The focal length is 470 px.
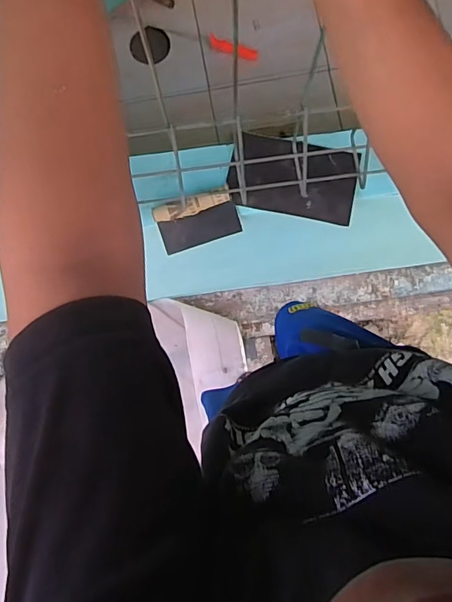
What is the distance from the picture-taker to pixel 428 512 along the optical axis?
224mm

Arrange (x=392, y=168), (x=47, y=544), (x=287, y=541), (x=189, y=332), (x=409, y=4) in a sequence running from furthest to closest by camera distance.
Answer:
(x=189, y=332)
(x=392, y=168)
(x=409, y=4)
(x=287, y=541)
(x=47, y=544)

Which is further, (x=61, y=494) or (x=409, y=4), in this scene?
(x=409, y=4)

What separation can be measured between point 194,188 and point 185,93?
35.48 inches

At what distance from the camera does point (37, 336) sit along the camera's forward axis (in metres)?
0.23

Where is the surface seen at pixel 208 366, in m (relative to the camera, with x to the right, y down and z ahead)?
(-0.057, 0.215, 1.526)

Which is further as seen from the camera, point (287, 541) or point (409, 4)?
point (409, 4)

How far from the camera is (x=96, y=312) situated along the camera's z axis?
0.759ft

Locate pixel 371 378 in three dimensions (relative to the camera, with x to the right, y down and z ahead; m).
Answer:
(0.140, 0.074, 0.445)

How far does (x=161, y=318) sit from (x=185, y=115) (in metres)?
0.71

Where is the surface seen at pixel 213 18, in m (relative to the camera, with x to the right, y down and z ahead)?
(-0.042, -0.946, 1.559)

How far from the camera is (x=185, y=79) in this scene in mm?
1590

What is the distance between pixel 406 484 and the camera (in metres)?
0.24

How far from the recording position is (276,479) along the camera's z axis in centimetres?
29.0

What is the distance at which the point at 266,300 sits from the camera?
5.267 feet

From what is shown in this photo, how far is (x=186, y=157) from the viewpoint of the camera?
821 mm

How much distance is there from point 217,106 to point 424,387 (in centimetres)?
141.7

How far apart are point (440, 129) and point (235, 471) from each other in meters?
0.26

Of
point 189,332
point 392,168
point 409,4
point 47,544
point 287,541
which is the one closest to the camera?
point 47,544

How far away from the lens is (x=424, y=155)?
31.0 cm

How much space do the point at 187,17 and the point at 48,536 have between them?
1681 millimetres

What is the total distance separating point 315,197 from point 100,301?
2.135 ft
